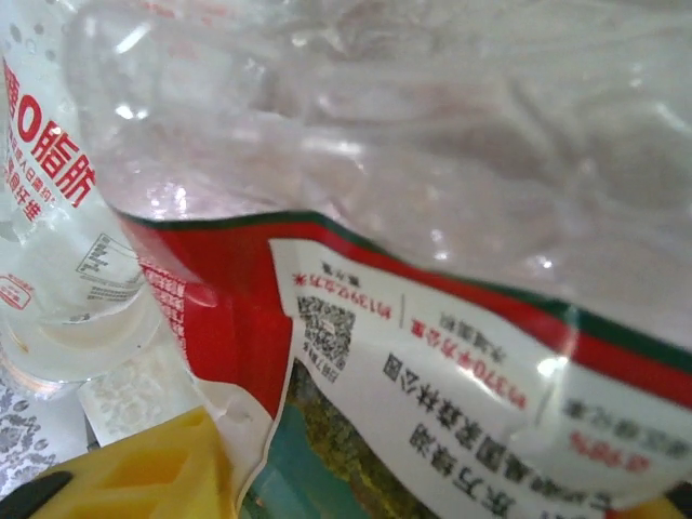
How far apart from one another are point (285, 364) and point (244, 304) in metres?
0.012

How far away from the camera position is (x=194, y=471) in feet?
0.208

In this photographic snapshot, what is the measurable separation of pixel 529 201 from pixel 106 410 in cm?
42.0

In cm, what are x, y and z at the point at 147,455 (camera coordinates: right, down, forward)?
(-3.3, 3.2, 7.0)

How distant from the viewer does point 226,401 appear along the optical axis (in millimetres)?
70

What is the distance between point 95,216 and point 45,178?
0.58 inches

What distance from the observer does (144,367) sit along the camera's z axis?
0.837ft

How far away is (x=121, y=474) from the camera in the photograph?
2.49 inches

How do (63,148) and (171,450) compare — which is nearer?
(171,450)

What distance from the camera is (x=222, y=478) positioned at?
0.064 metres

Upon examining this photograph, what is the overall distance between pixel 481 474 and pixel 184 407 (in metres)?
0.218

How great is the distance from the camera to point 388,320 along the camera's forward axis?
55mm

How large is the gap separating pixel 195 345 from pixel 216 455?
1.8 cm

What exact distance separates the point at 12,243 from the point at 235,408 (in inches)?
3.72

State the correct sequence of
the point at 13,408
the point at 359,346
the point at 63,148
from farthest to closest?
the point at 13,408
the point at 63,148
the point at 359,346

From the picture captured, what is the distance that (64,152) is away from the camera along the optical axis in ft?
0.334

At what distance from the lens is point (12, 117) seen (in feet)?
0.341

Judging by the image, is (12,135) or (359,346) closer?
(359,346)

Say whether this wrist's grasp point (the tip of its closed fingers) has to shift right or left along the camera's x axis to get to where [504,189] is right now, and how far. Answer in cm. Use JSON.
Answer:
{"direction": "right", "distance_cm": 2.7}

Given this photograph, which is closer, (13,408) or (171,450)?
(171,450)

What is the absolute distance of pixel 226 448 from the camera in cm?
7.1

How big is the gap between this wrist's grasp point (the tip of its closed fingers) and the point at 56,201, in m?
0.092

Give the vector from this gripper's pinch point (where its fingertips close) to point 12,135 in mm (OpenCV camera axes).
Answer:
(-85, -68, 13)

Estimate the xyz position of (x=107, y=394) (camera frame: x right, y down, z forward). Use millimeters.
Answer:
(-199, 109, 352)

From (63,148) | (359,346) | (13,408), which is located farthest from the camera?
(13,408)

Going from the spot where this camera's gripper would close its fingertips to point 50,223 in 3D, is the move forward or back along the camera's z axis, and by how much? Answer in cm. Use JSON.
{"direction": "forward", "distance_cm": 1.9}

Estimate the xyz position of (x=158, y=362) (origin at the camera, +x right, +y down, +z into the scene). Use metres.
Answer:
(-0.104, 0.055, 0.234)
